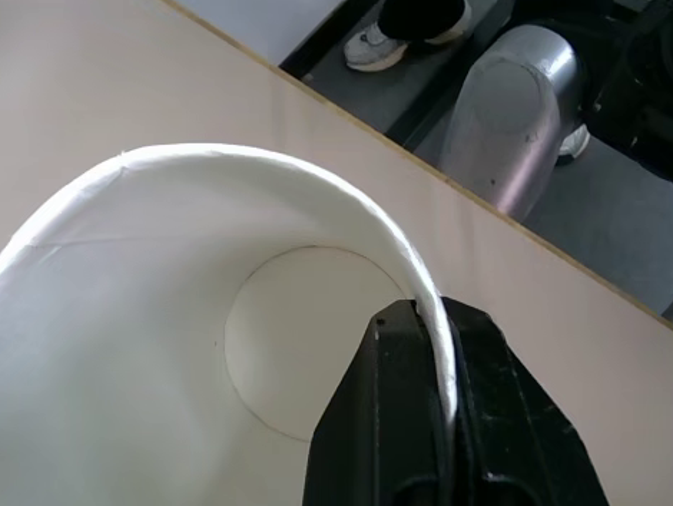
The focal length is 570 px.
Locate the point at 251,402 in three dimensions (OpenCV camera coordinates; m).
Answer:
(-0.022, 0.039, 0.146)

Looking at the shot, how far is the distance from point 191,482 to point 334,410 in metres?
0.067

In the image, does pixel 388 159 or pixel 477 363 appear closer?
pixel 477 363

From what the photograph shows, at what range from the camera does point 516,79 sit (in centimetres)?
42.6

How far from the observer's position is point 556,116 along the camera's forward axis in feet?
1.413

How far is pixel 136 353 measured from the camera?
0.114 metres

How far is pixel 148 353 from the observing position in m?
0.118

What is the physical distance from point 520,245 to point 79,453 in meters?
0.215

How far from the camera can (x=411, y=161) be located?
29.1 centimetres

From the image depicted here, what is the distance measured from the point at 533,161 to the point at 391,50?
0.787 metres

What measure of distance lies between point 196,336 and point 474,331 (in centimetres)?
7.9

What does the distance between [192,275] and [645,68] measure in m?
0.350

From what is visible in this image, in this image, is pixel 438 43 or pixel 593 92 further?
pixel 438 43

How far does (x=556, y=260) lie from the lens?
25.6 centimetres

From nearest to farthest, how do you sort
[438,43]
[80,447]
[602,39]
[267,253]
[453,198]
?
[80,447]
[267,253]
[453,198]
[602,39]
[438,43]

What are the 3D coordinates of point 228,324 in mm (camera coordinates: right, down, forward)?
(-27, 18, 141)

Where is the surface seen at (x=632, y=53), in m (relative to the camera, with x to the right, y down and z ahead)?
(0.194, -0.131, 0.363)

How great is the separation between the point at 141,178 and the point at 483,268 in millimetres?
210

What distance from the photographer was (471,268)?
0.865 ft

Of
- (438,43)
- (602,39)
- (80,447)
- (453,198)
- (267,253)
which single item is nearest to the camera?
(80,447)

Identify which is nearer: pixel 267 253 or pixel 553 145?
pixel 267 253

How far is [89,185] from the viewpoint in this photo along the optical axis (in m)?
0.072

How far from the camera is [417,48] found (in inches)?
48.22
